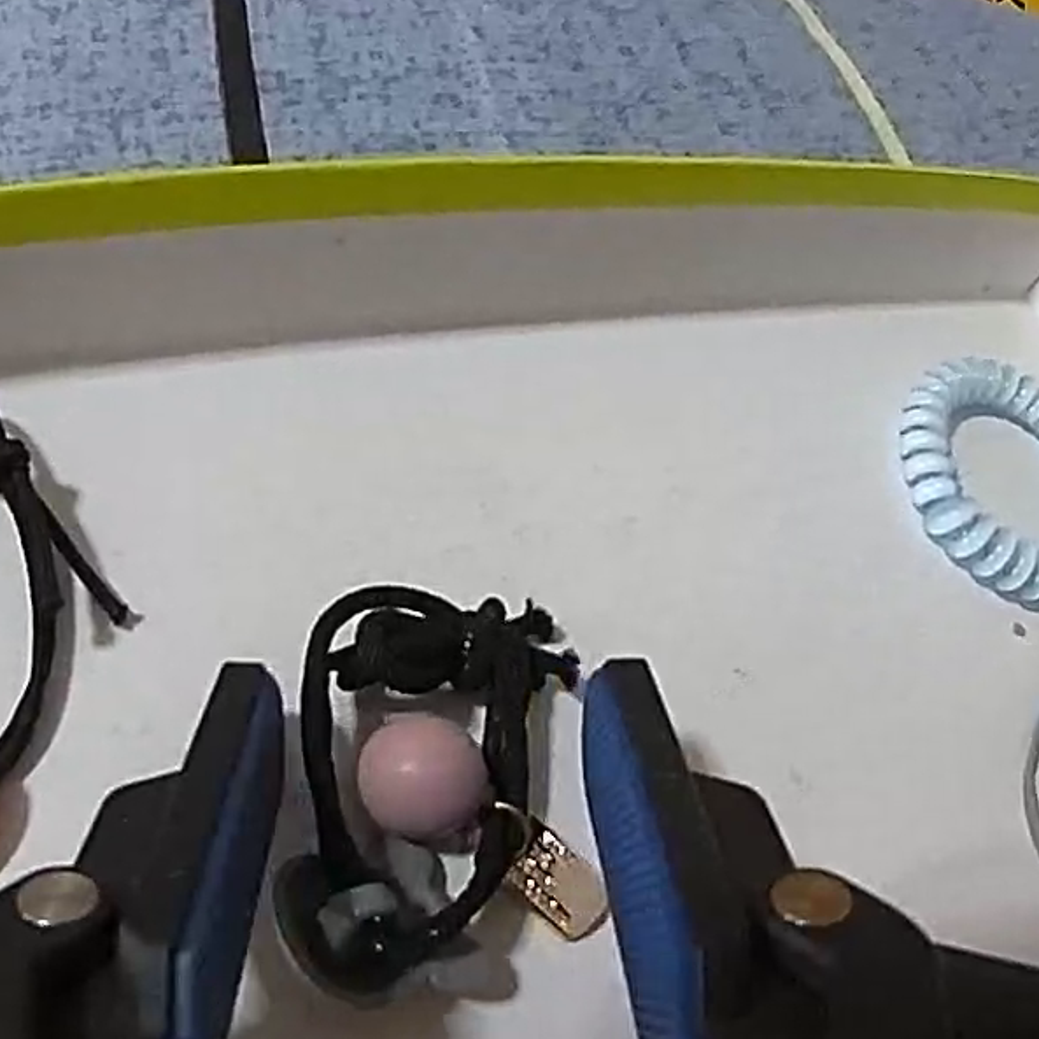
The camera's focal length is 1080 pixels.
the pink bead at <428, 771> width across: 1.6 cm
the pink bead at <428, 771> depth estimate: 11.7 cm
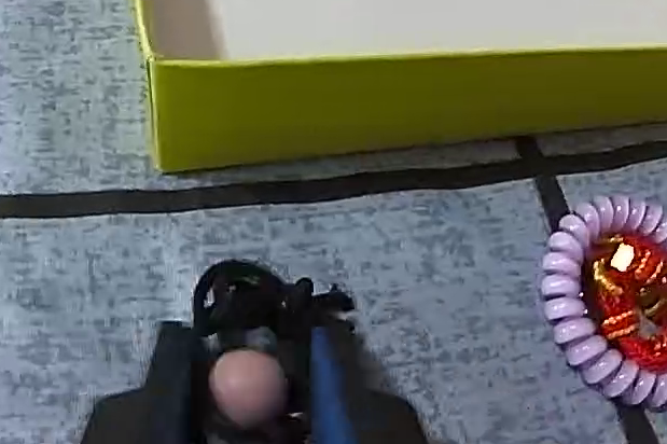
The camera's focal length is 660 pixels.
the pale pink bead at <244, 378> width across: 1.3 cm
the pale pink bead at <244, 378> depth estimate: 10.8 cm
